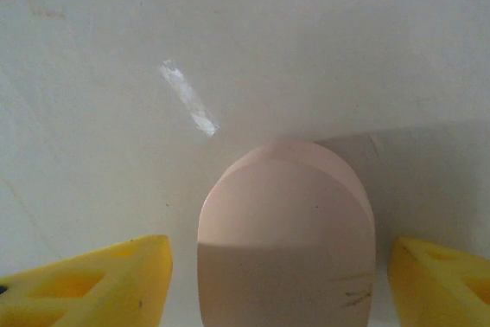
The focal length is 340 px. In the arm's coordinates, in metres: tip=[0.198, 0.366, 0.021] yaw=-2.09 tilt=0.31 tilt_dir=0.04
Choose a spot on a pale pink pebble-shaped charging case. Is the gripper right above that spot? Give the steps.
Pale pink pebble-shaped charging case: at (285, 243)
Going straight down, the gripper lands at: (279, 252)
Offset right in the picture ≈ 0.004 m
Offset up in the picture ≈ 0.011 m
Picture right, in the arm's axes = (cos(yaw), sin(yaw)) = (cos(-2.09), sin(-2.09)) = (-0.496, -0.868)
Picture up, in the arm's axes = (-sin(yaw), cos(yaw)) = (0.868, -0.496)
Move = offset right * picture right + offset up * picture up = 0.004 * (-0.496, -0.868) + 0.011 * (0.868, -0.496) = (0.008, -0.009) m
New position = tip + move = (0.198, 0.366) + (0.008, -0.009) = (0.206, 0.357) m
Length of the move = sqrt(0.008^2 + (-0.009)^2) = 0.012 m
Lined up (within 0.02 m)? 0.012 < 0.02, so yes
